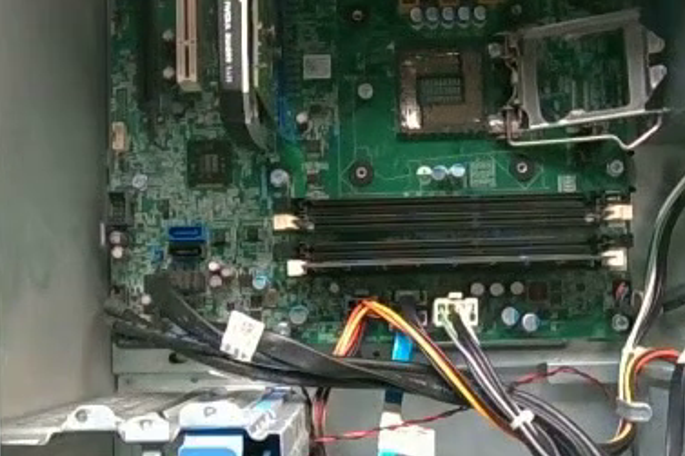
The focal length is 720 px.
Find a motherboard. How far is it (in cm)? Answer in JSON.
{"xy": [386, 77], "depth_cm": 33.8}
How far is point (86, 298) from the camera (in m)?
0.313
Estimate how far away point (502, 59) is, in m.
0.332
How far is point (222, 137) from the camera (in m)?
0.341
